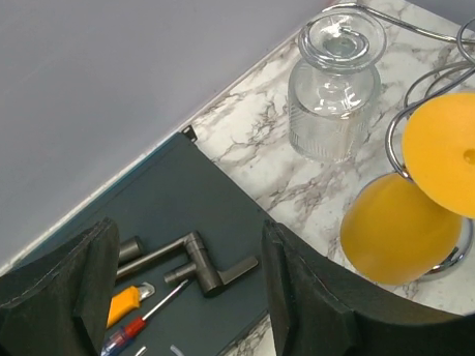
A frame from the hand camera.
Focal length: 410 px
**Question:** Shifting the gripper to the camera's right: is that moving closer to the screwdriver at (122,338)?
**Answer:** no

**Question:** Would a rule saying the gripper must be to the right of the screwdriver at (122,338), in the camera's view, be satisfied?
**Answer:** yes

